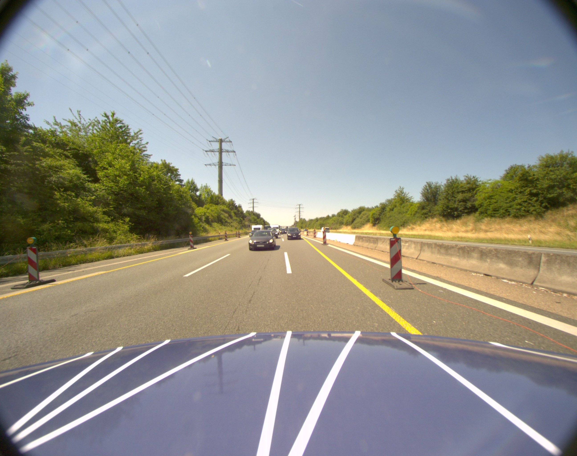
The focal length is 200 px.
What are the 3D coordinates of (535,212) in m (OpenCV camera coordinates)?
(28.49, -2.03, 23.46)

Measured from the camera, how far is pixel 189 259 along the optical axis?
12.0 meters

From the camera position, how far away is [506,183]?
29727 mm

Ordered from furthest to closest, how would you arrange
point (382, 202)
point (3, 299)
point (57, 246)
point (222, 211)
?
point (222, 211) > point (382, 202) > point (57, 246) > point (3, 299)

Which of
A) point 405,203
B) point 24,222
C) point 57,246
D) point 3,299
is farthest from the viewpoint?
point 405,203

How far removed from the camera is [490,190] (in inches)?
1165

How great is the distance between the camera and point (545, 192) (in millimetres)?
23406

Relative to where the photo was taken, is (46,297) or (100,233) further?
(100,233)

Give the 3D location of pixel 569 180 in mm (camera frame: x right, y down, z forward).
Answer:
(32124, -5694, 23257)

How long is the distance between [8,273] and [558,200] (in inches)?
1803

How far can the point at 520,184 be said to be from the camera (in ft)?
84.2

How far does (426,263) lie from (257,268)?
6.84m

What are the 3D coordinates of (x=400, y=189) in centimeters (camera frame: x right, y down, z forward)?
(3003, -1097, 5490)

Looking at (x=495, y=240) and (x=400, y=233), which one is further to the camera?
(x=400, y=233)

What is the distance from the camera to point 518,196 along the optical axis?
2649cm

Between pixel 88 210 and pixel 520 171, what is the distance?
1738 inches

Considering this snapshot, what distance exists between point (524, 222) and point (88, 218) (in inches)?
1704

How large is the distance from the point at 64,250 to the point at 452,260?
18.2 metres

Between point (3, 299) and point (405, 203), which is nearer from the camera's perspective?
point (3, 299)

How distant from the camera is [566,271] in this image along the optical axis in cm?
426

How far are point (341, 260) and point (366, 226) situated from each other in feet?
204

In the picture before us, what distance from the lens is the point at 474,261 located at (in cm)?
629

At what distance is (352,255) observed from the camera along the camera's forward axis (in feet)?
36.5
